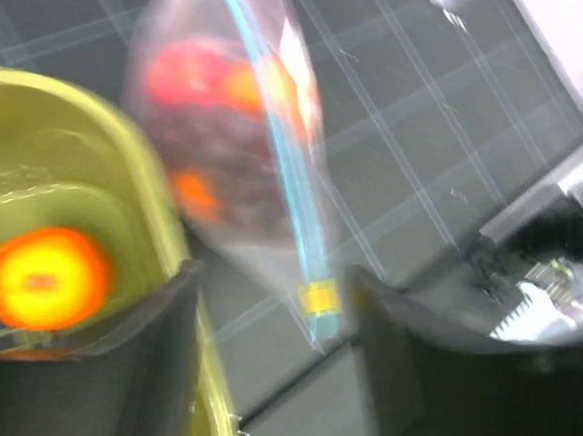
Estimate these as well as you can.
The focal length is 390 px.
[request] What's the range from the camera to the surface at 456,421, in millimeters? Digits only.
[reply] 60
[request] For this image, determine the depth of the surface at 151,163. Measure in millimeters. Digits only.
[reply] 210
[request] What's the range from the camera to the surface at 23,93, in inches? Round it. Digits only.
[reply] 8
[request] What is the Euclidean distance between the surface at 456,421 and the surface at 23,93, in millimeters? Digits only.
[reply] 240
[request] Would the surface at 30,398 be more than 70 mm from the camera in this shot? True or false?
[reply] False
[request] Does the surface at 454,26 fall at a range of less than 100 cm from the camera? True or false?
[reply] True
